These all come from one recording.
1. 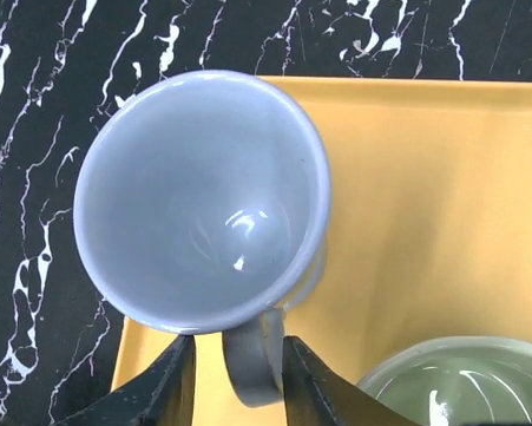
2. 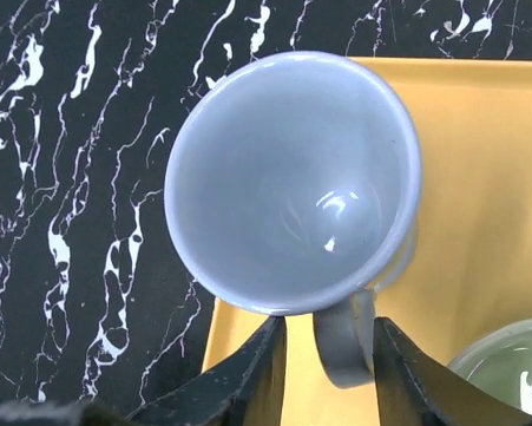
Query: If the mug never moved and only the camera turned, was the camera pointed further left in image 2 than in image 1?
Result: yes
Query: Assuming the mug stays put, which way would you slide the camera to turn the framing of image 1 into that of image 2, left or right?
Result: left
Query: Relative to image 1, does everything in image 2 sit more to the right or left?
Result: right
